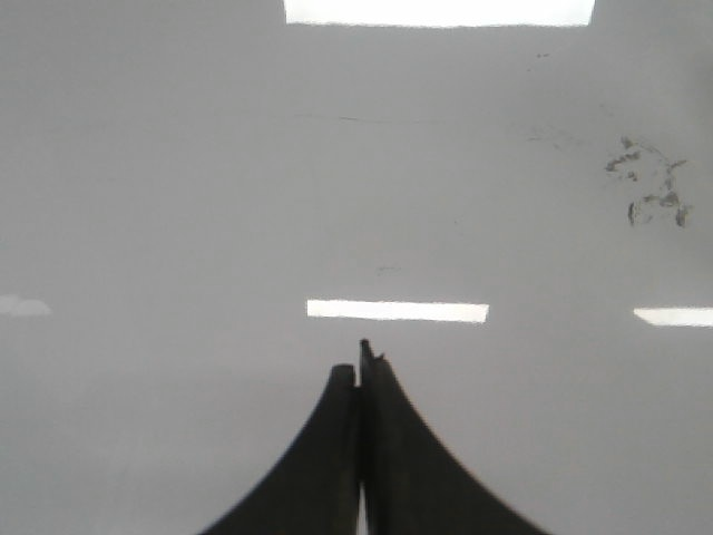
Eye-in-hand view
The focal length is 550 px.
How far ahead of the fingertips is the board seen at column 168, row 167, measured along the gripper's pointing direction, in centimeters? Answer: 25.4 cm along the approach axis.
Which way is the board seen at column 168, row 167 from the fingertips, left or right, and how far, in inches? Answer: Estimate: 4.9 in to the left.
